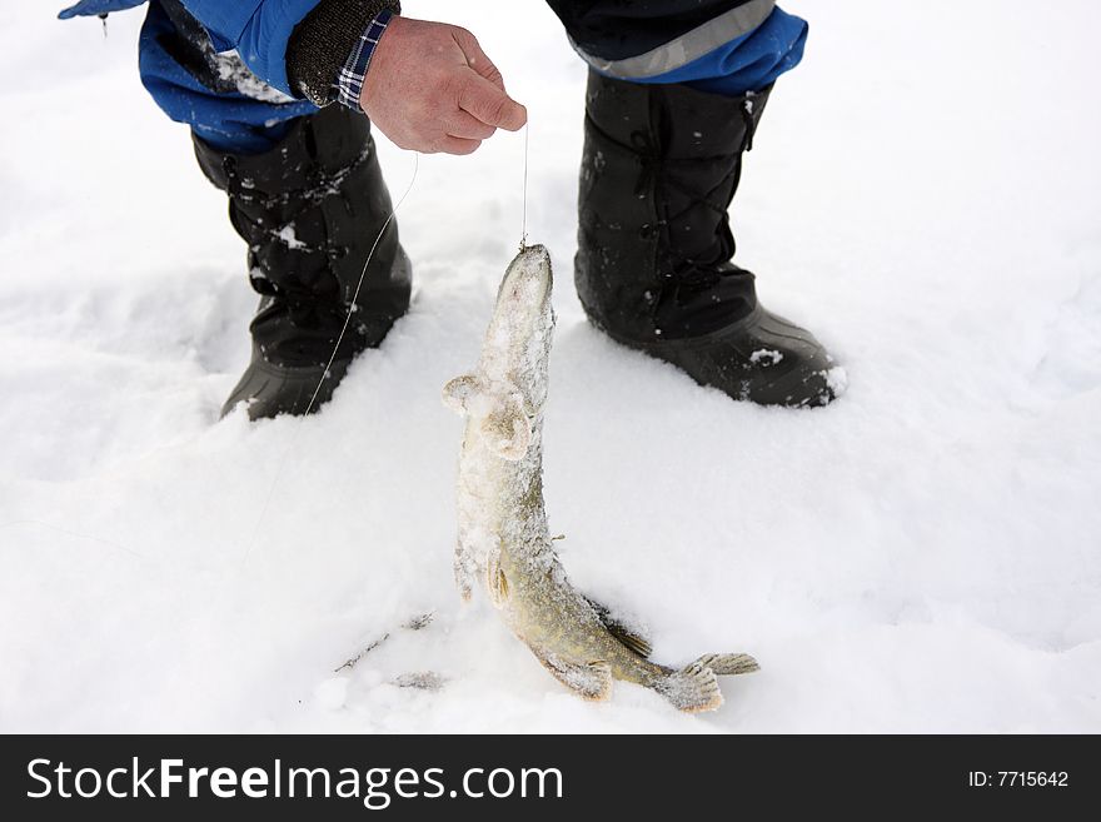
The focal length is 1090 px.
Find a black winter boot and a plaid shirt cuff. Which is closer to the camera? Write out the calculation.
Black winter boot: at (683, 244), depth: about 114.8 cm
Plaid shirt cuff: at (360, 61), depth: about 76.9 cm
Comparison: 76.9 < 114.8
Closer to the camera: plaid shirt cuff
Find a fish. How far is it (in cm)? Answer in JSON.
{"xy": [522, 516], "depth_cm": 84.8}
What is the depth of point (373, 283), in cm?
118.7
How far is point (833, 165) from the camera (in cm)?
158.1
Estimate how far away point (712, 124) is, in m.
1.045
